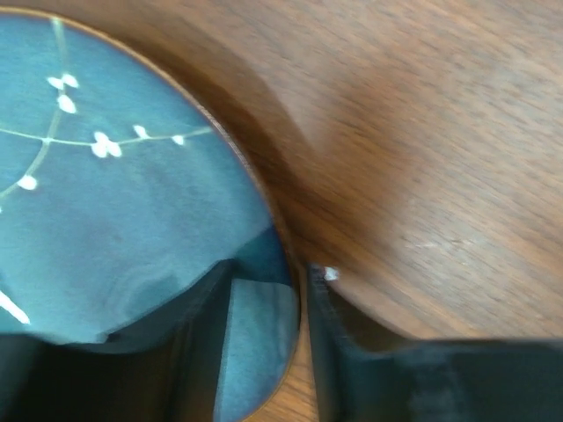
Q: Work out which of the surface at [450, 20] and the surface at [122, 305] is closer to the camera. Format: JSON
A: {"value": "surface at [450, 20]"}
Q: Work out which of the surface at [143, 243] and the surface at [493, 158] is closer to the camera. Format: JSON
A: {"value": "surface at [493, 158]"}
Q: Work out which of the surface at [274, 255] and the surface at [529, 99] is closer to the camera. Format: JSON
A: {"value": "surface at [529, 99]"}
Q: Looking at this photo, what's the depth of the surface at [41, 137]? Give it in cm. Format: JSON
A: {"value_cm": 15.5}
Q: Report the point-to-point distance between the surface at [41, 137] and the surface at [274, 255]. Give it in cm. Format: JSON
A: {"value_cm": 12.0}
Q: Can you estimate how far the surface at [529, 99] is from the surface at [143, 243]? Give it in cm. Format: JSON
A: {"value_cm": 16.7}
